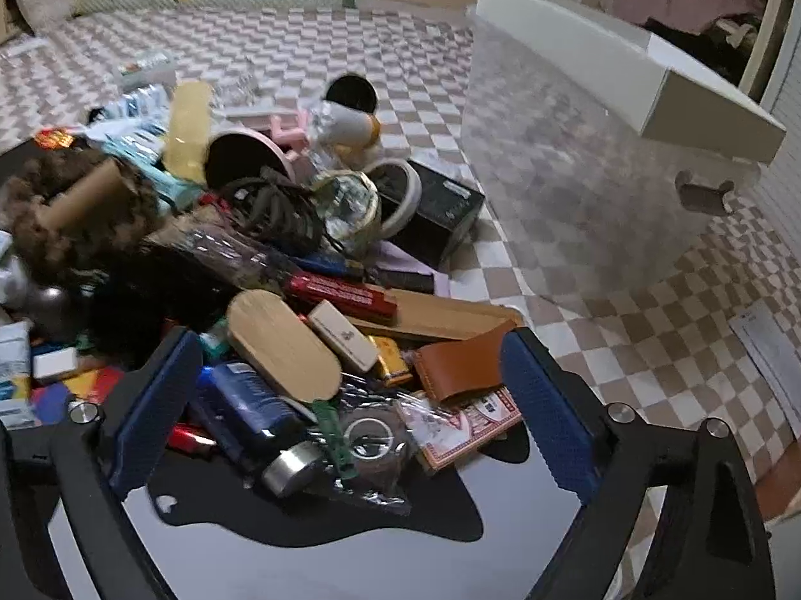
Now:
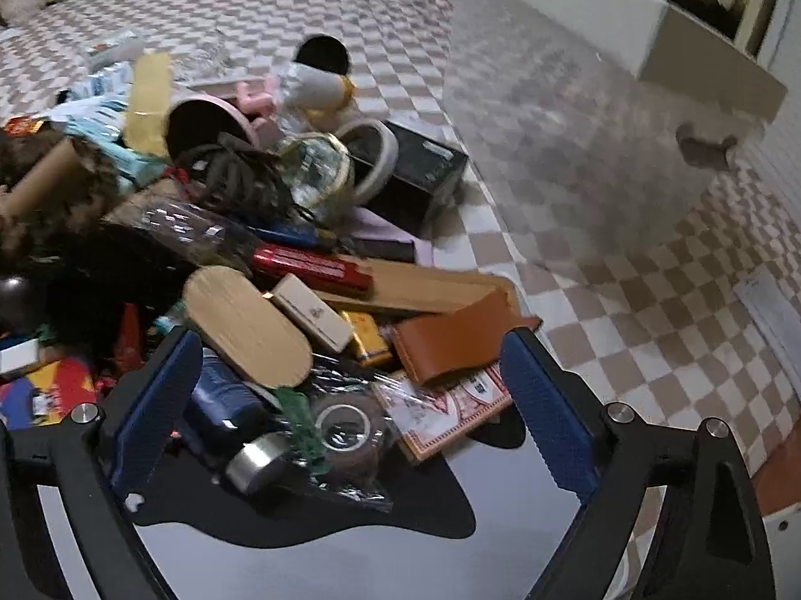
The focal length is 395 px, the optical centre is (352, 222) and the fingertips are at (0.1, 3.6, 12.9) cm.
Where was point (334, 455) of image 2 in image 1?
[360, 463]
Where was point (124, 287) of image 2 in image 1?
[166, 304]
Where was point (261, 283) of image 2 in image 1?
[295, 307]
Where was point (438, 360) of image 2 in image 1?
[454, 381]
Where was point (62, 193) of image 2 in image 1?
[106, 211]
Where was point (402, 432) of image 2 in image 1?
[420, 444]
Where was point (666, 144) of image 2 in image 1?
[668, 187]
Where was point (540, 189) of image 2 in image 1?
[551, 228]
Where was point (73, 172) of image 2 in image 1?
[117, 192]
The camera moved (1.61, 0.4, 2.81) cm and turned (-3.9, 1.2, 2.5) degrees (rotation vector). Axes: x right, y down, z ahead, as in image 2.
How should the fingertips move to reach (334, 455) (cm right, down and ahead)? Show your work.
In image 1: (360, 463)
Lens distortion: too large to triangulate
Estimated depth ≈ 18.0 cm
Right of the camera ≈ -0.9 cm
Down from the camera ≈ 12.2 cm
Offset = (right, down, depth) − fingertips = (-0.9, 12.2, 18.0) − (0.1, 3.6, 12.9) = (-1.0, 8.6, 5.1) cm
Between the fingers? no
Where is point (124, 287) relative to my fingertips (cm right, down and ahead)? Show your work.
In image 1: (166, 304)
Lens distortion: too large to triangulate
Estimated depth ≈ 22.1 cm
Right of the camera ≈ -14.7 cm
Down from the camera ≈ 4.2 cm
Offset = (right, down, depth) − fingertips = (-14.7, 4.2, 22.1) − (0.1, 3.6, 12.9) = (-14.8, 0.6, 9.2) cm
Between the fingers? no
